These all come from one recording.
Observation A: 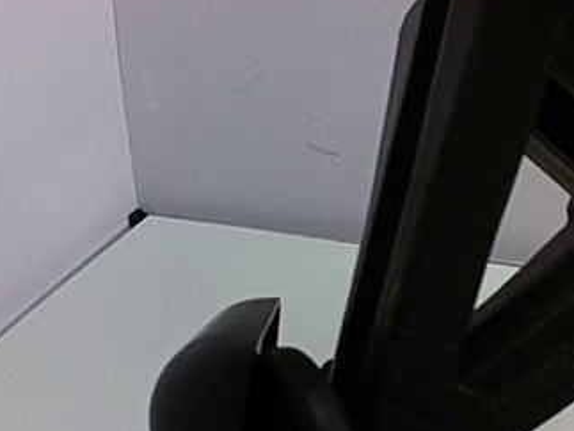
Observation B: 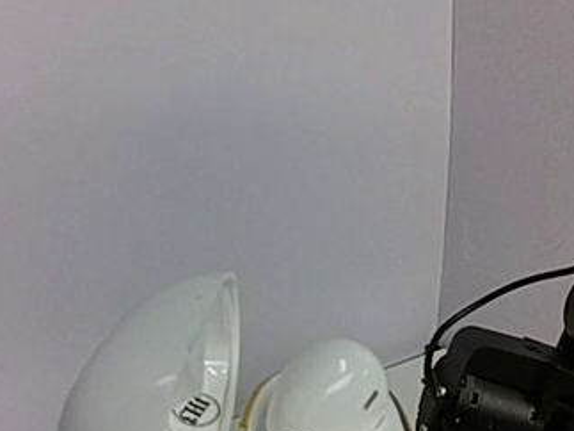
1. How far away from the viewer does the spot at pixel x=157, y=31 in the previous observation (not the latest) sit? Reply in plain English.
The camera is 806 mm from the spot at pixel x=157, y=31 in the previous observation (not the latest).
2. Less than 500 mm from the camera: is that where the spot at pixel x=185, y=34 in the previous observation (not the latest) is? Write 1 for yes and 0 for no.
0
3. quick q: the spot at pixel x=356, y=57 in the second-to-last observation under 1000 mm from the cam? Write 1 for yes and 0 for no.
1
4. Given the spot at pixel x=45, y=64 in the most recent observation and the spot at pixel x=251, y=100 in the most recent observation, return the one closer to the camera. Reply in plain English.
The nearer one is the spot at pixel x=45, y=64 in the most recent observation.
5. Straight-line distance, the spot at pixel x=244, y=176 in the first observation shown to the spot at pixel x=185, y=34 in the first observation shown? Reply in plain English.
Close to 214 mm.
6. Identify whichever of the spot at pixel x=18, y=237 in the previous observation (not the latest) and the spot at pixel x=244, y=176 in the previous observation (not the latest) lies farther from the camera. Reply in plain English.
Probably the spot at pixel x=244, y=176 in the previous observation (not the latest).
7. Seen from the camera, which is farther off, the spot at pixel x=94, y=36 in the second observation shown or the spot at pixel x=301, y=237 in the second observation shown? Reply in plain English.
Probably the spot at pixel x=301, y=237 in the second observation shown.
